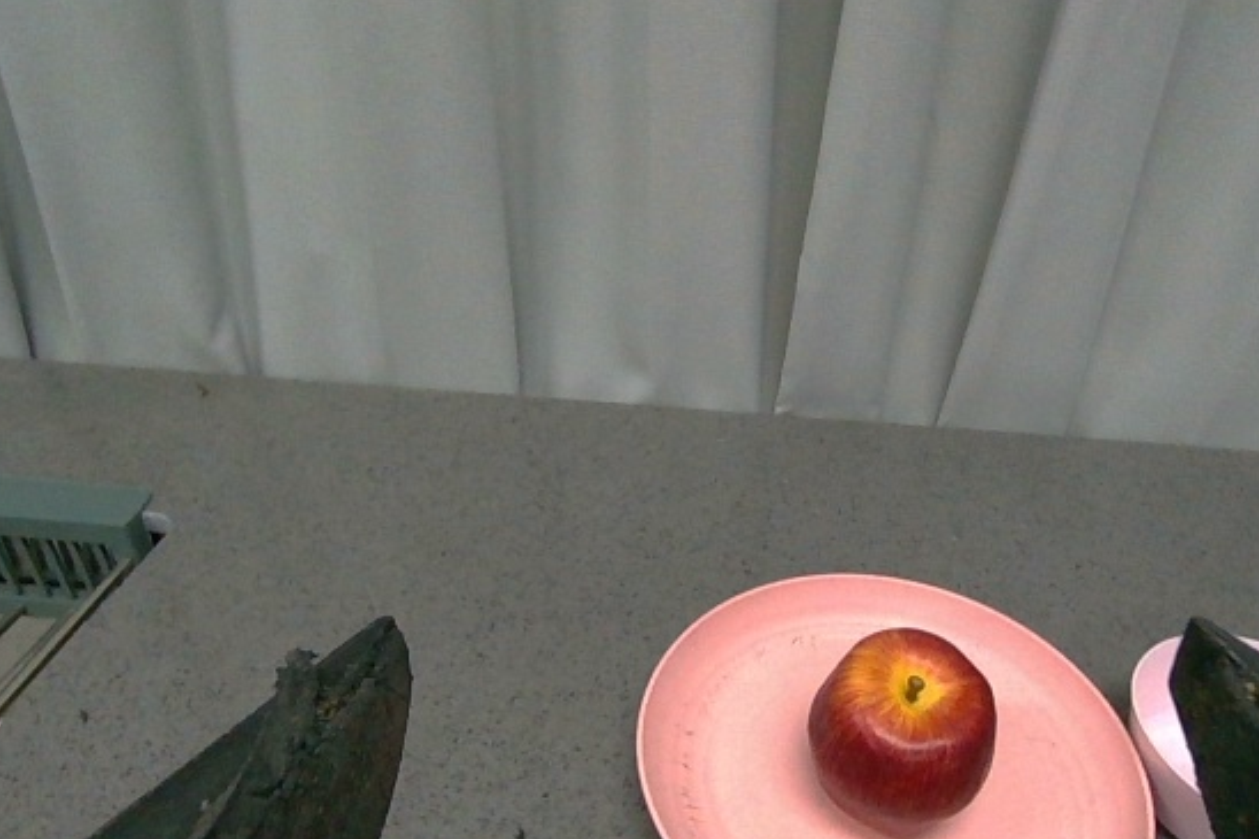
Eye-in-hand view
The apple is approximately 8.3 centimetres in width.
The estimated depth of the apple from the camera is 37.0 centimetres.
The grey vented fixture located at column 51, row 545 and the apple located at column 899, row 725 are 54.8 centimetres apart.
